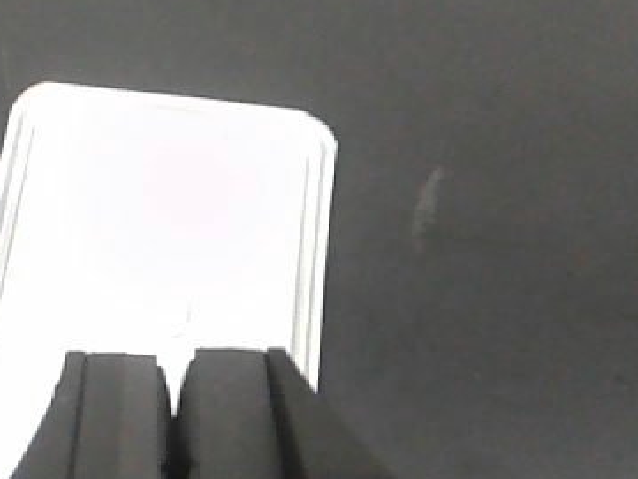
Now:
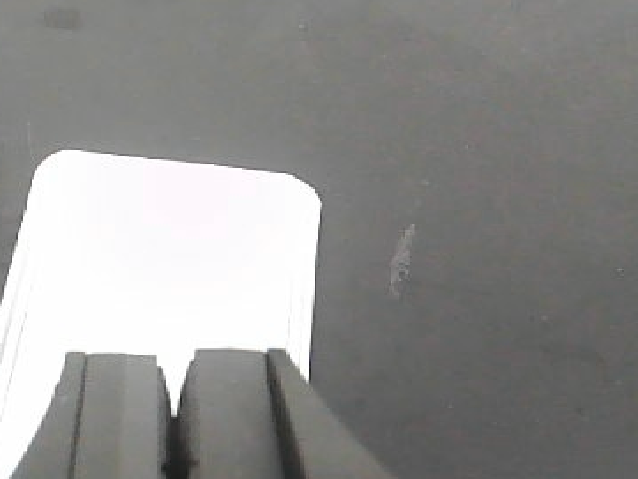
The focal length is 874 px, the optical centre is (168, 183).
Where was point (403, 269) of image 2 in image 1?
[428, 219]
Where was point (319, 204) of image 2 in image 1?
[333, 145]
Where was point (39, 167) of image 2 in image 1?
[17, 102]
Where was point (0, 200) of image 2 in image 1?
out of view
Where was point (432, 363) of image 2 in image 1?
[457, 326]
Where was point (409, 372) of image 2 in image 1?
[431, 336]
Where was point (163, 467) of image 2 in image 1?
on the gripper
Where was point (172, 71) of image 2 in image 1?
out of view
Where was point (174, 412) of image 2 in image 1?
on the gripper
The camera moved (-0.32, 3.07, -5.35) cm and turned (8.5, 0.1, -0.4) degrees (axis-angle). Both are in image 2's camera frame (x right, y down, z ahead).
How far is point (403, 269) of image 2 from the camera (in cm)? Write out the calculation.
In image 1: (428, 219)
Lens distortion: small
Without the rotation = (428, 219) rotated by (-8.5, -0.1, 0.4) degrees = (430, 352)
Shift in y = 352 - 269 = 83 px
Pixels from centre = 352 - 183 = 169 px
Depth = (focal length * move down - pixels from centre * move ahead) / shift = (874 * 3.07 - 169 * (-5.35)) / 83 = (2683.18 - (-904.15)) / 83 = 3587.33 / 83 = 43.2 cm
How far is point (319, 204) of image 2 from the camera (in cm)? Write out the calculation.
In image 1: (333, 145)
Lens distortion: small
Without the rotation = (333, 145) rotated by (-8.5, -0.1, 0.4) degrees = (332, 276)
Shift in y = 276 - 204 = 72 px
Pixels from centre = 276 - 183 = 93 px
Depth = (focal length * move down - pixels from centre * move ahead) / shift = (874 * 3.07 - 93 * (-5.35)) / 72 = (2683.18 - (-497.55)) / 72 = 3180.73 / 72 = 44.2 cm
